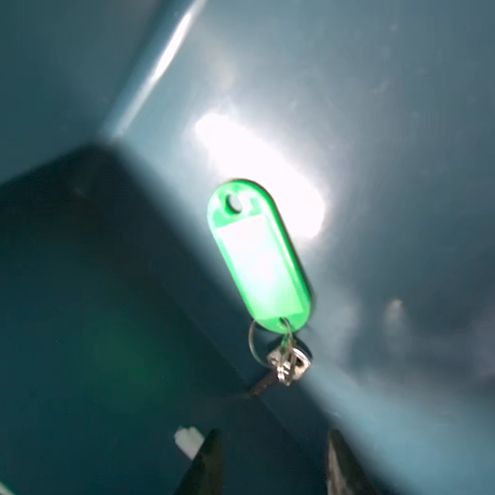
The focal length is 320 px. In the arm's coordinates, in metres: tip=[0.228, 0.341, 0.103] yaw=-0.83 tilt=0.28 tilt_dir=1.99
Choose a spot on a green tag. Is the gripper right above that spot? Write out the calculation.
Green tag: pixel (261, 258)
Where the gripper would land: (297, 359)
Error right in the image ~ -0.014 m
Error up in the image ~ 0.044 m
Image right, in the arm's axes = (cos(yaw), sin(yaw)) = (cos(-0.83), sin(-0.83)) = (0.675, -0.738)
Image up, in the arm's axes = (-sin(yaw), cos(yaw)) = (0.738, 0.675)
Move = error right * image right + error up * image up = -0.014 * (0.675, -0.738) + 0.044 * (0.738, 0.675) = (0.023, 0.040) m
Target = tip + move = (0.228, 0.341) + (0.023, 0.040) = (0.251, 0.381) m
Length of the move = sqrt(0.023**2 + 0.040**2) = 0.046 m
Lined up (within 0.02 m)? 0.046 >= 0.02, so no
